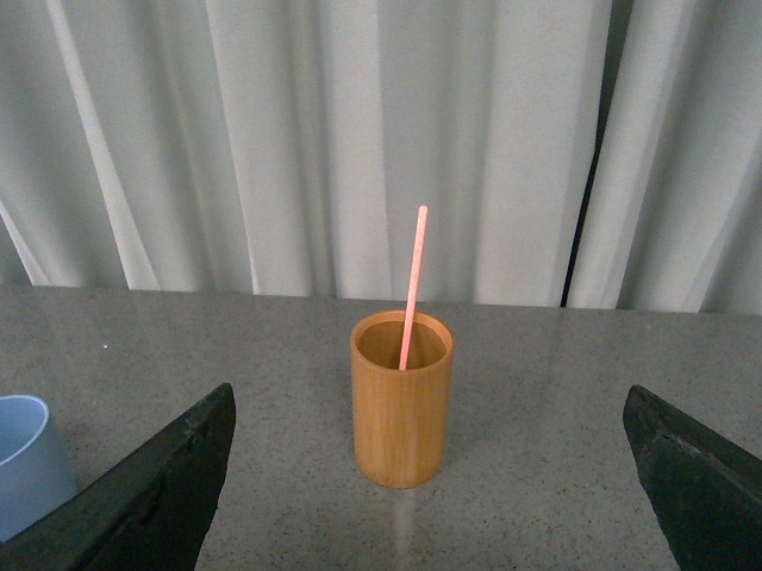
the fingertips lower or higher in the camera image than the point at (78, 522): higher
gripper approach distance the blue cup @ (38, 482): 0.14 m
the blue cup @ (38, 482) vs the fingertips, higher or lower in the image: lower
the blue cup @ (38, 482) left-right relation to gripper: left
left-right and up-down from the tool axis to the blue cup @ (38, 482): 0.25 m left; 0.21 m down
